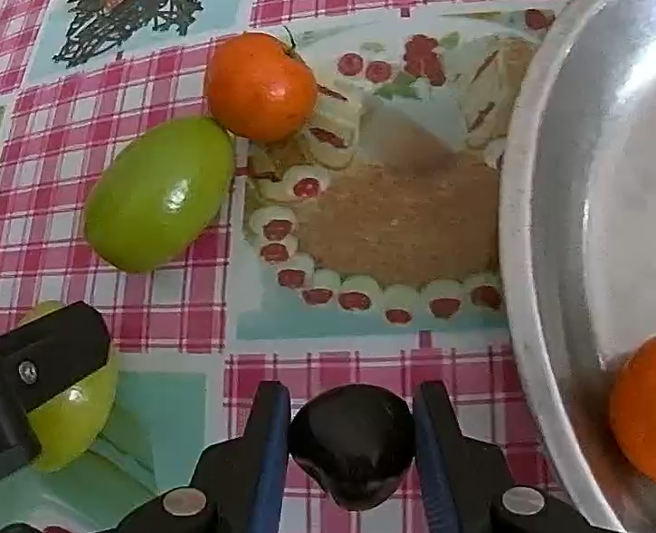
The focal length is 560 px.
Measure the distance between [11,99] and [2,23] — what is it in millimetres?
68

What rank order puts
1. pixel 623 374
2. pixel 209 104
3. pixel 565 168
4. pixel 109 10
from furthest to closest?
1. pixel 109 10
2. pixel 209 104
3. pixel 565 168
4. pixel 623 374

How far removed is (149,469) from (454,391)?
0.097m

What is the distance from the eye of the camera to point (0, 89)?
233mm

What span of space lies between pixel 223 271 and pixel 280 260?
2.0 centimetres

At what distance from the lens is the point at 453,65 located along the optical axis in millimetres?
176

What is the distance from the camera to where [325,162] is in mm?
178

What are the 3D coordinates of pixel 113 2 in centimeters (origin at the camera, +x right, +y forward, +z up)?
(-10.4, 23.0, 12.6)

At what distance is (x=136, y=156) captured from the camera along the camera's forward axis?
0.518ft

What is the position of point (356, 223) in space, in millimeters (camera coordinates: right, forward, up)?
(9, 169, 13)

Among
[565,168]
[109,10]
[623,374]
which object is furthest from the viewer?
[109,10]

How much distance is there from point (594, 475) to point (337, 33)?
166mm

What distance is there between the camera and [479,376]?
0.147 metres

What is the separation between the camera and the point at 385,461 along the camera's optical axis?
10.6 centimetres

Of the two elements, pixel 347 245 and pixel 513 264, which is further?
pixel 347 245

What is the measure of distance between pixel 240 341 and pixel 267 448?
0.241ft

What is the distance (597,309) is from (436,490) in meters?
0.081

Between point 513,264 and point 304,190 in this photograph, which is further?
point 304,190

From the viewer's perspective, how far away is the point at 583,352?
0.440 ft

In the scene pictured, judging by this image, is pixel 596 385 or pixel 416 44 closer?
pixel 596 385

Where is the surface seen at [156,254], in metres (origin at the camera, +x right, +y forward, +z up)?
(-0.051, 0.160, 0.003)

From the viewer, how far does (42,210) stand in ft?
0.663

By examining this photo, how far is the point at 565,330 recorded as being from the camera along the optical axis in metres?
0.129
